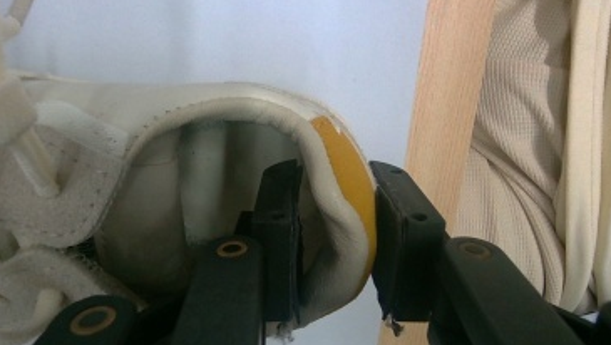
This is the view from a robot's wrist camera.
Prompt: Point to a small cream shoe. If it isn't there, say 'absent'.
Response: (111, 156)

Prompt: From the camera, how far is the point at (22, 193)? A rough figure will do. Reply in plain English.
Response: From where the picture was taken, the point at (22, 193) is about 7cm away.

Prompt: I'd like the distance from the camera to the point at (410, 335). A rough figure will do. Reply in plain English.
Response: Along the camera's viewing axis, the point at (410, 335) is 19cm out.

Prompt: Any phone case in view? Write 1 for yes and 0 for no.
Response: 0

